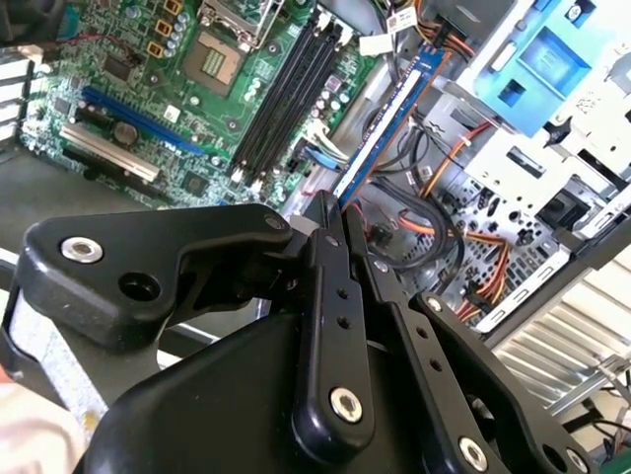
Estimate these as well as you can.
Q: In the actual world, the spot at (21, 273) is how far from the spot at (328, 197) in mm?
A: My estimate is 107 mm.
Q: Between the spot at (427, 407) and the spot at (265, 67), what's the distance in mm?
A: I get 322 mm.
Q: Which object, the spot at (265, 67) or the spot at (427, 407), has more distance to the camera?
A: The spot at (265, 67) sits farther back.
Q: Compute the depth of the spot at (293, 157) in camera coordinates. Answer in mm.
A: The camera is 366 mm from the spot at (293, 157).
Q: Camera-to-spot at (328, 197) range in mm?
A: Close to 155 mm.
